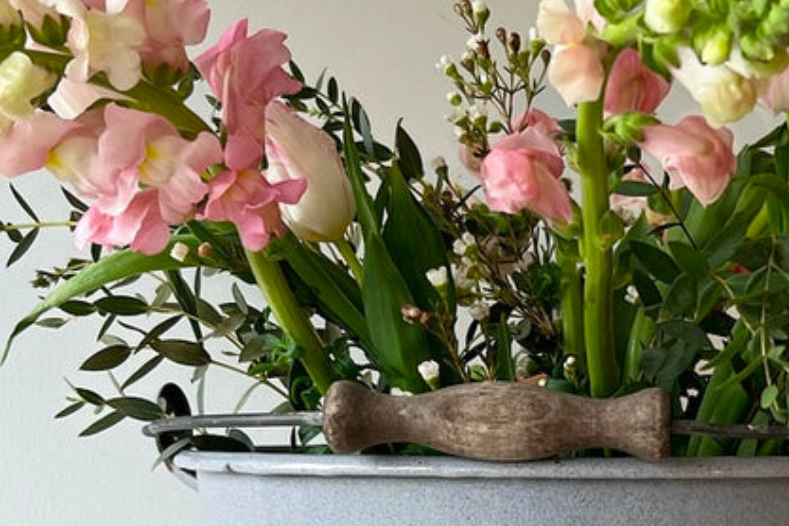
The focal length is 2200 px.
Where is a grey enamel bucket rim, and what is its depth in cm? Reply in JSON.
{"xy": [553, 466], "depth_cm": 73.0}
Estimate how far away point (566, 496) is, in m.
0.735
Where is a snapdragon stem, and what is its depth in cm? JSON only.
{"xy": [596, 248], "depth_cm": 72.9}
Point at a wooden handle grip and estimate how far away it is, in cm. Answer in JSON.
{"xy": [498, 420], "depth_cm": 71.1}
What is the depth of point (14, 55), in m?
0.678
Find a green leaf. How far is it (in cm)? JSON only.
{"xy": [93, 282], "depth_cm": 77.2}
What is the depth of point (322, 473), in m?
0.750
